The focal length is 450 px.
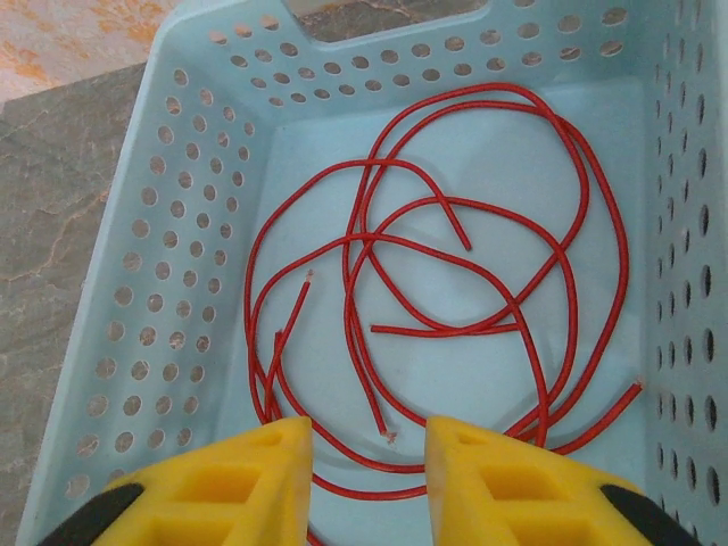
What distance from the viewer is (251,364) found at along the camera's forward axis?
8.89 inches

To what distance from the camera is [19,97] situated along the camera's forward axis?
1.386 ft

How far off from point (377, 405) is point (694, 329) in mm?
123

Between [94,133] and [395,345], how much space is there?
31.2 centimetres

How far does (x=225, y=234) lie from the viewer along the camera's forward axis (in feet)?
0.765

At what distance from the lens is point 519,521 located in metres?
0.057

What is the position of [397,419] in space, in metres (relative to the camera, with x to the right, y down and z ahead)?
(0.013, 0.065, 0.192)

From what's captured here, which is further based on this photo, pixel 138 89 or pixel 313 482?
pixel 138 89

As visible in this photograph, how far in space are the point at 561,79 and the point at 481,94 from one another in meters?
0.035

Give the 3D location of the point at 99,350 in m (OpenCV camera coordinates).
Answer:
(-0.107, 0.032, 0.175)

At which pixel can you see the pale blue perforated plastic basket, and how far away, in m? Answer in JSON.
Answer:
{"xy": [171, 228], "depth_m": 0.203}

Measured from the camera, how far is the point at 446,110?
0.217m

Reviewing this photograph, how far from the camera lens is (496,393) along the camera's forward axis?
178 millimetres

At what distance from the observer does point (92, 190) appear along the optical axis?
0.334m

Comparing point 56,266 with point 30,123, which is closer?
point 56,266

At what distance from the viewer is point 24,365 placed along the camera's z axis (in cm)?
31.5

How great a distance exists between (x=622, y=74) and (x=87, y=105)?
39.3 cm

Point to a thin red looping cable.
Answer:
[444,332]

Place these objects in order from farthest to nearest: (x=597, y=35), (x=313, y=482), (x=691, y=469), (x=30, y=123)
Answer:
1. (x=30, y=123)
2. (x=313, y=482)
3. (x=597, y=35)
4. (x=691, y=469)
